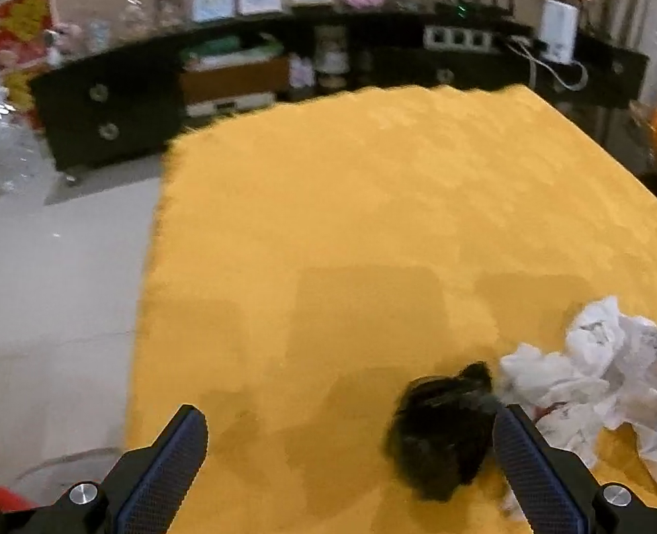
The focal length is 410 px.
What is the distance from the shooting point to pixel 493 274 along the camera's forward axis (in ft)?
0.91

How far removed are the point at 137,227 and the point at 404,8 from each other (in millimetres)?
1074

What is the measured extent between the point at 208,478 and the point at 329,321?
119mm

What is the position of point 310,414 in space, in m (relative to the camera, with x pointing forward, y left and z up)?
(0.203, 0.010, -0.076)

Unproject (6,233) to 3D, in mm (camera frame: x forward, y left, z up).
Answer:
(1088, 1110, 144)

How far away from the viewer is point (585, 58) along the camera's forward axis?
1291 millimetres

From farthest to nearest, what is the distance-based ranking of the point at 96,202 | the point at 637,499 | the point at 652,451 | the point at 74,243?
the point at 96,202, the point at 74,243, the point at 652,451, the point at 637,499

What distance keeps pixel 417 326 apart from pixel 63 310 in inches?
34.98

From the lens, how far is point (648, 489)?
148mm

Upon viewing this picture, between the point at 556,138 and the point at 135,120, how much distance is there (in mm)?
1206

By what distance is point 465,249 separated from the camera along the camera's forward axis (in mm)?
298

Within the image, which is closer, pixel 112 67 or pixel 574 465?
pixel 574 465

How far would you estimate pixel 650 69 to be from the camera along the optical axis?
51.73 inches

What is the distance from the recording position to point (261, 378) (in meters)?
0.22

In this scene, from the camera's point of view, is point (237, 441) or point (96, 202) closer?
point (237, 441)

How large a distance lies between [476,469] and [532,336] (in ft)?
0.37

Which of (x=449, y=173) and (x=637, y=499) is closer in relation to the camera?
(x=637, y=499)

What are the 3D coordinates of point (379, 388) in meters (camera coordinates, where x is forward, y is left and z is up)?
(0.213, -0.027, -0.066)

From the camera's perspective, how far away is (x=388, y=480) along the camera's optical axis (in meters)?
0.17

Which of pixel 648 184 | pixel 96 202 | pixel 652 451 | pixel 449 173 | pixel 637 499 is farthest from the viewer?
pixel 96 202

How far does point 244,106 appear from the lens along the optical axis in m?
1.28

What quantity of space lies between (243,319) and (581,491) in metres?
0.22

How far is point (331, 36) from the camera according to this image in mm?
1279
